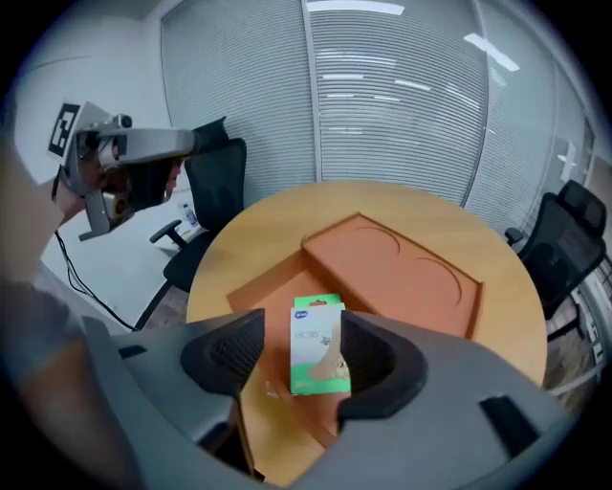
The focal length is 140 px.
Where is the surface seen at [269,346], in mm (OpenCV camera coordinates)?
(-49, 139, 164)

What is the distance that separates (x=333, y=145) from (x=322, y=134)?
87 millimetres

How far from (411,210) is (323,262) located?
1.492ft

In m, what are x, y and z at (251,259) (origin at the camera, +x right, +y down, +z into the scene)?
(-0.116, 0.038, 0.297)

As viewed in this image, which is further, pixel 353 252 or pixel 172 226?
pixel 172 226

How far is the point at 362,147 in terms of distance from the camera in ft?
2.29

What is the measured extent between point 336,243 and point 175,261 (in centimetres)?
100.0

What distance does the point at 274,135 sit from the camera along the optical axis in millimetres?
734

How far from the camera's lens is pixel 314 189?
2.062 feet

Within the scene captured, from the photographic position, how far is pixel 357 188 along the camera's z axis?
2.059 ft

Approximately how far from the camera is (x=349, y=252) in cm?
20.1

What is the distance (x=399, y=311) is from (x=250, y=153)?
3.466ft

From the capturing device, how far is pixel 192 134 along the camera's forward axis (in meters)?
0.10

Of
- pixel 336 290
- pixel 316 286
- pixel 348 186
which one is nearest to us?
pixel 336 290

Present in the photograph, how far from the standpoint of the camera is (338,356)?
0.13 meters

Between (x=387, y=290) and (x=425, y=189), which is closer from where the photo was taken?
(x=387, y=290)

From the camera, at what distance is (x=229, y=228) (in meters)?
0.41
